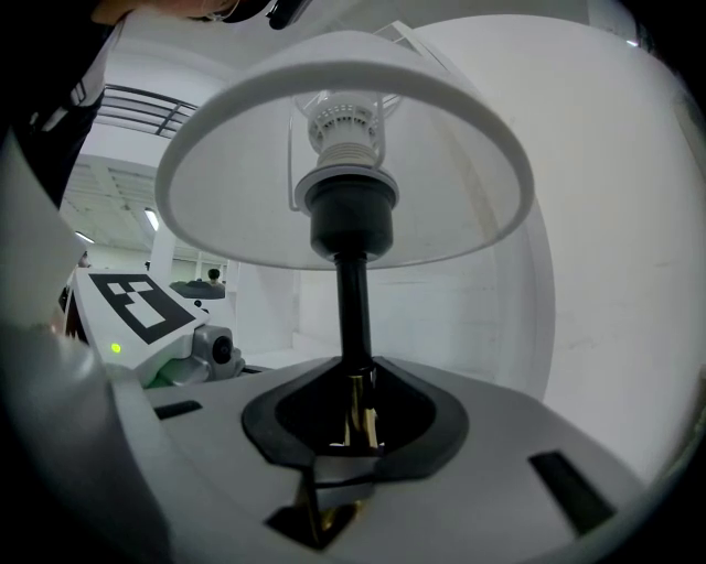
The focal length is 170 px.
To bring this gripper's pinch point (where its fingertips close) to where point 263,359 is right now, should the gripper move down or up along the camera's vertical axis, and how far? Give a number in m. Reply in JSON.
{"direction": "down", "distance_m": 0.236}

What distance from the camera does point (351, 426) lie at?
0.293 ft

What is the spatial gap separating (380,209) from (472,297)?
0.321 m

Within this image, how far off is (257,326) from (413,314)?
0.532 m

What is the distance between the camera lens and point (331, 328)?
0.549m

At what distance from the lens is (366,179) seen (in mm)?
92

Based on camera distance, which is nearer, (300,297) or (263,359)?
(263,359)

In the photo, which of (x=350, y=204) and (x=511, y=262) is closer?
(x=350, y=204)

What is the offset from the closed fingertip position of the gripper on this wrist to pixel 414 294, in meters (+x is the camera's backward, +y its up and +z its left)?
(-0.283, 0.012, -0.147)

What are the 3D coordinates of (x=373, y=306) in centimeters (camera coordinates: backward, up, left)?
(-45.8, -8.1, -4.7)

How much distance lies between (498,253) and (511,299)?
9.4 centimetres

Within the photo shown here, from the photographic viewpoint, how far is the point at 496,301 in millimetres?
272

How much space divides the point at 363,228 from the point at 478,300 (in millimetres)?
331

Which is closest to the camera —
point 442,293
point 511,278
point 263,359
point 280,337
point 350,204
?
point 350,204

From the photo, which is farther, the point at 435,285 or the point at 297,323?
the point at 297,323

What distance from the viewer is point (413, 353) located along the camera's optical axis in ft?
1.215

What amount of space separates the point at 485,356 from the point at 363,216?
1.217ft

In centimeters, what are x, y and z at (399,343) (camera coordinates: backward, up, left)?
(-39.6, -16.4, -10.9)

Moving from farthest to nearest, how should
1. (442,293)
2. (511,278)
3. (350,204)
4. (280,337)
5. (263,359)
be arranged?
(280,337) → (263,359) → (442,293) → (511,278) → (350,204)

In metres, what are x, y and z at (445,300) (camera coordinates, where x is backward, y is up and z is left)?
(-0.343, -0.049, -0.197)

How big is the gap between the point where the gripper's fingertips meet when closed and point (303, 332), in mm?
596

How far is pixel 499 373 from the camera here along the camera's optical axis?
245 millimetres

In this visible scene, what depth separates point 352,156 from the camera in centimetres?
9.2

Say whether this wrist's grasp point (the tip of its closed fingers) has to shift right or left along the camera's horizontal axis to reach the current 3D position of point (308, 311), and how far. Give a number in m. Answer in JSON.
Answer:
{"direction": "left", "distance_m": 0.183}

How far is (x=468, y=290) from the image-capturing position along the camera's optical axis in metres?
0.313

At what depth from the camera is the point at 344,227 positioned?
90 millimetres

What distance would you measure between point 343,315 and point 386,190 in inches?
3.25
